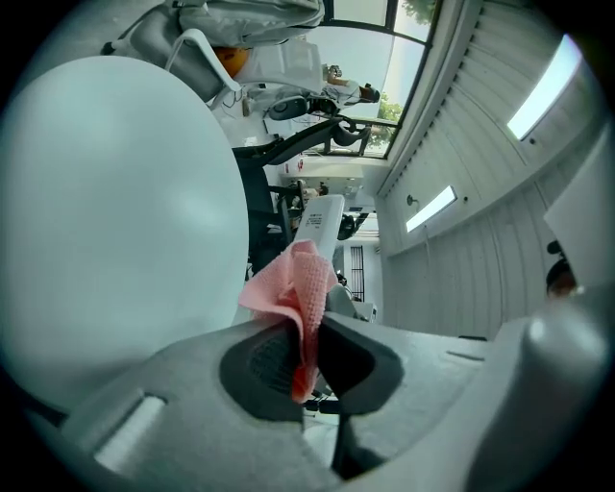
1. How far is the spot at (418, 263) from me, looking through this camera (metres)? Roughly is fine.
2.70 m
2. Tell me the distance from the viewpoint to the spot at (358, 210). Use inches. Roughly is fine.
185 in
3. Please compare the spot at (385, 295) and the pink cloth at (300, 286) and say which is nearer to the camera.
the pink cloth at (300, 286)
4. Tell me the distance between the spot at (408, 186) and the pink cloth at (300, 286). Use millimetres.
3951 mm
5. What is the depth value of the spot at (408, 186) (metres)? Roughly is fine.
2.90 m
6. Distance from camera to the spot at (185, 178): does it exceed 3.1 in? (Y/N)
Y
